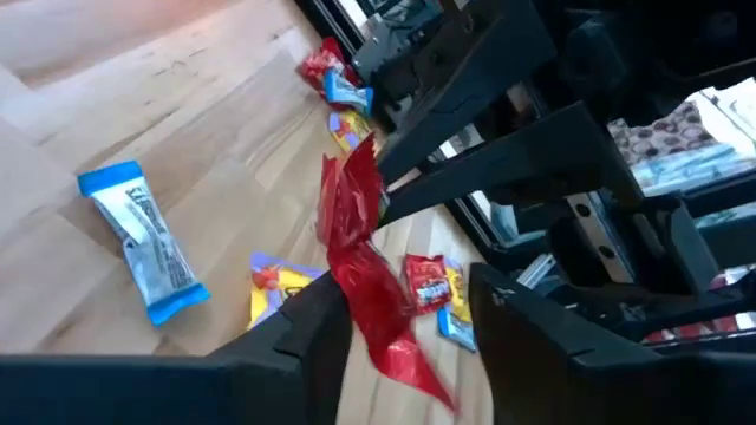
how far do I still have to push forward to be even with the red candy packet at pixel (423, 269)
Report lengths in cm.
31.3

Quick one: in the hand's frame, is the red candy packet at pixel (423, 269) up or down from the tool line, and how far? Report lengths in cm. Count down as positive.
16.2

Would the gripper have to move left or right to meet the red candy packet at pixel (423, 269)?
right

